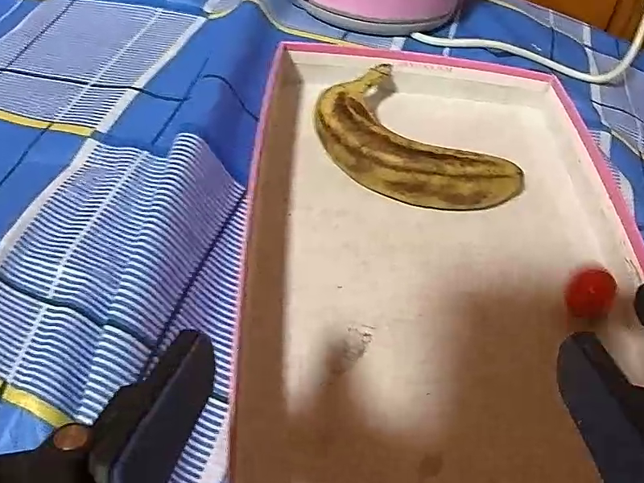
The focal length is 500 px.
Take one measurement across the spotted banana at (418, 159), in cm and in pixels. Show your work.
Real span ≈ 10.7 cm
Edge pixels: (327, 88), (482, 209)
Span in pixels = sqrt((482 - 327)^2 + (209 - 88)^2) = 197 px
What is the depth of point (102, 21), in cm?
33.7
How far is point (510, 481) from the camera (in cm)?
16.5
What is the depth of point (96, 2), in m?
0.35
